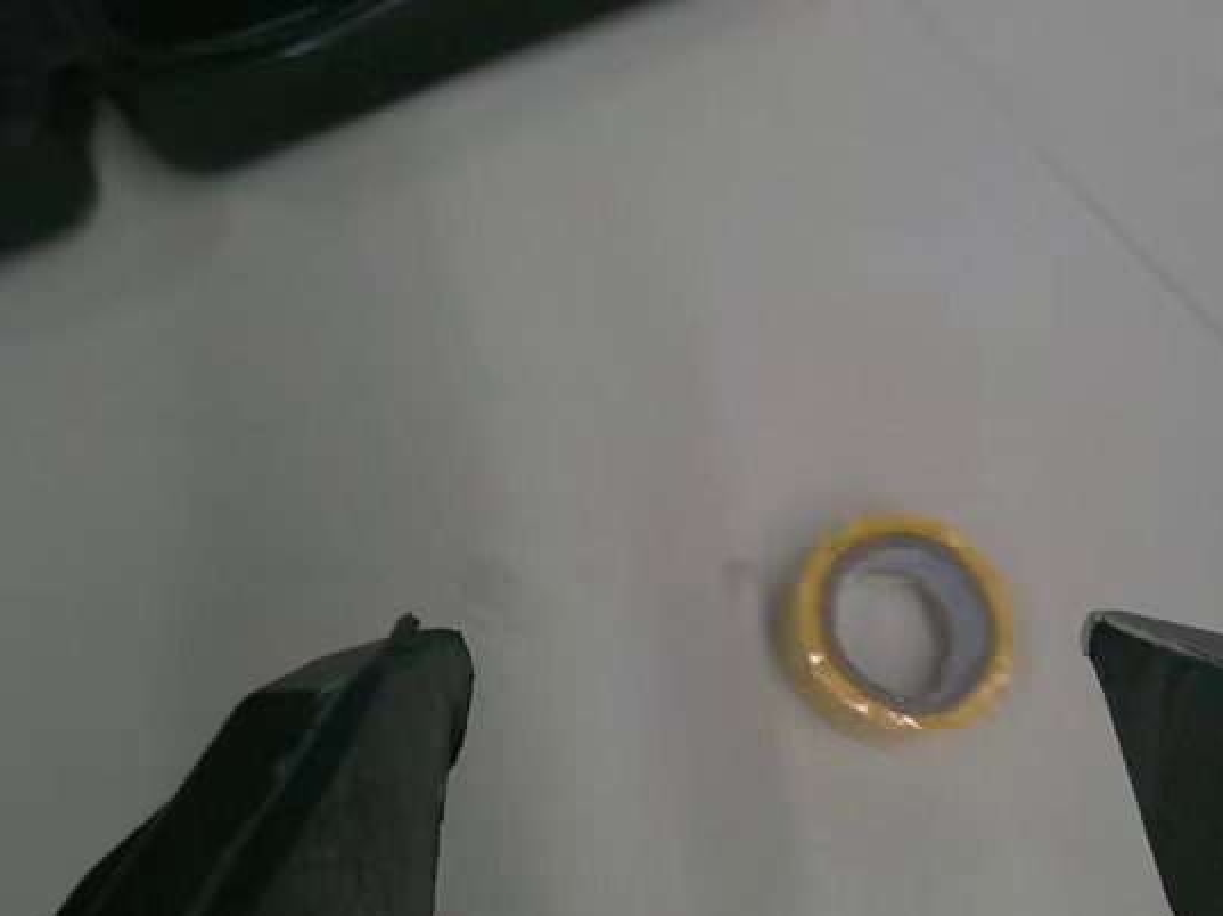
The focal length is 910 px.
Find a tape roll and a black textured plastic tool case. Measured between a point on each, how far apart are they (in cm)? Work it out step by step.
Tape roll: at (966, 598), depth ≈ 20.2 cm
Black textured plastic tool case: at (224, 80), depth ≈ 20.4 cm
Offset across the image ≈ 20.2 cm
Depth offset = 20.4 − 20.2 = 0.2 cm
Total distance = √(offset across the image² + depth offset²) = √(20.2² + 0.2²) = 20.2 cm
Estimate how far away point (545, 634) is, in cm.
19.5
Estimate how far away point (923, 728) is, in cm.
18.7
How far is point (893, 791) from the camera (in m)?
0.196
